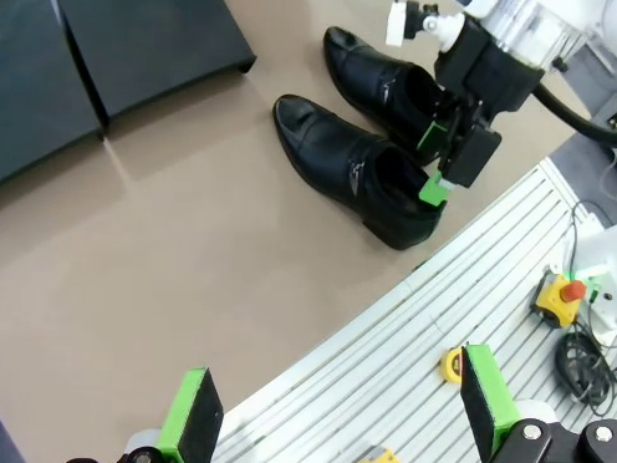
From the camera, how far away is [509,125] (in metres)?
0.76

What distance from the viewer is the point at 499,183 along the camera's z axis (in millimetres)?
704

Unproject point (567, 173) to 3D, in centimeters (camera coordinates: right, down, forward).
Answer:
(135.0, -30.8, 208.7)

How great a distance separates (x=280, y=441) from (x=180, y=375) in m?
0.22

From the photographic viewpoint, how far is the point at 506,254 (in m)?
0.82

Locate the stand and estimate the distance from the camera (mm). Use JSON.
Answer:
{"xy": [151, 14], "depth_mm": 523}

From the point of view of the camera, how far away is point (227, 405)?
0.47 metres

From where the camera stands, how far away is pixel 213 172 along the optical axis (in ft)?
1.87

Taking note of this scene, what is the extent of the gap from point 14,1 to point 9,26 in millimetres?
42

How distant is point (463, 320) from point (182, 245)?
1.628 ft

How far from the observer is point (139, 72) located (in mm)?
510

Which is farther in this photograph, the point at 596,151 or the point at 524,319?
the point at 596,151

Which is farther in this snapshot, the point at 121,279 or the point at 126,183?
the point at 126,183

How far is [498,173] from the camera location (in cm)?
71.1

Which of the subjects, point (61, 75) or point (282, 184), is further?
point (282, 184)

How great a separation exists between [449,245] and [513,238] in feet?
0.53

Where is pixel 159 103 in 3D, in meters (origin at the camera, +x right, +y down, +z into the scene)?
(-0.204, -0.174, 0.582)

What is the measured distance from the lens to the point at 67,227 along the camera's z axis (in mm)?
491
